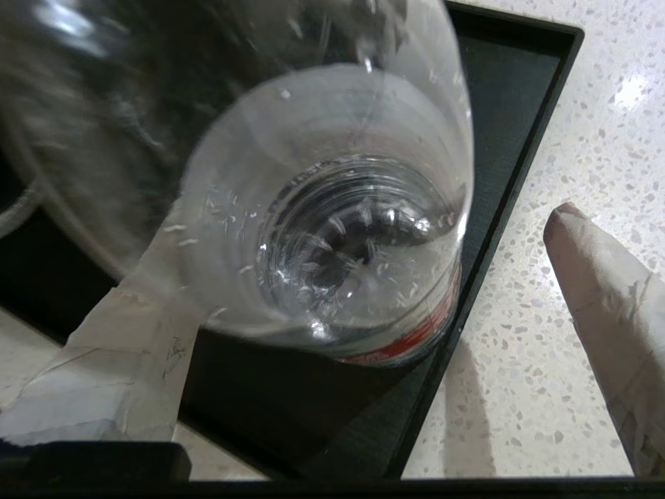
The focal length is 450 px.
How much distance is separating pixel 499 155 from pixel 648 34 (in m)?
0.098

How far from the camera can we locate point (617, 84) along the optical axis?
0.688 ft

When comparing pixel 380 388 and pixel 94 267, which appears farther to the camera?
pixel 94 267

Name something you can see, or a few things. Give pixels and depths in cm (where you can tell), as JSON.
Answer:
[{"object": "counter", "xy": [663, 138], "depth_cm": 19.6}, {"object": "bottle", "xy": [345, 229]}]

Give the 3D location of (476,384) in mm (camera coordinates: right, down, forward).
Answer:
(62, 59, 190)

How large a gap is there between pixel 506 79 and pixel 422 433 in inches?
6.97

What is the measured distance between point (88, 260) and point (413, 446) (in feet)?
0.652

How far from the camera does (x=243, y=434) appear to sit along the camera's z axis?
0.675ft

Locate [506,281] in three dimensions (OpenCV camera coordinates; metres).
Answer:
(0.079, 0.014, 0.199)

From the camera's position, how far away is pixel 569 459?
0.172m

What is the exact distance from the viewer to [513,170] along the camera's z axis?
20.9 centimetres

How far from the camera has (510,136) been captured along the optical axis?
21.3cm

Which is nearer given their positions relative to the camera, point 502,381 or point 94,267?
point 502,381

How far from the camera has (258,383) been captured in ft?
0.689

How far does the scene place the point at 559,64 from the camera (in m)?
0.219

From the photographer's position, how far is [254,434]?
20.4 centimetres
